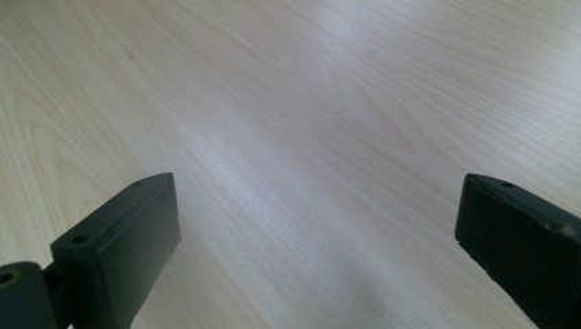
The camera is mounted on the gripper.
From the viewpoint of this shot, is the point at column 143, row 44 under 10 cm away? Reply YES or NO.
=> NO.
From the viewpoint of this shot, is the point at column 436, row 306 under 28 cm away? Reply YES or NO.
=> YES.
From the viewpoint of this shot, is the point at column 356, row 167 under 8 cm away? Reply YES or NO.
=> NO.
